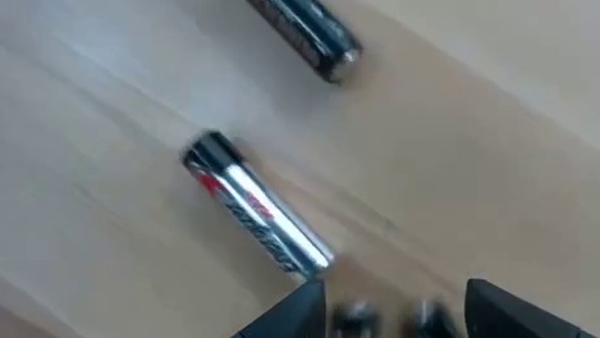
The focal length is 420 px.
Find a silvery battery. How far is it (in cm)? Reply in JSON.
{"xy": [216, 165], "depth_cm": 11.2}
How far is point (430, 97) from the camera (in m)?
0.115
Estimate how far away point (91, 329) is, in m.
0.135
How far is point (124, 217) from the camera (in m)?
0.130
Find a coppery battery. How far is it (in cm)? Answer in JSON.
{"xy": [301, 19], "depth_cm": 10.8}
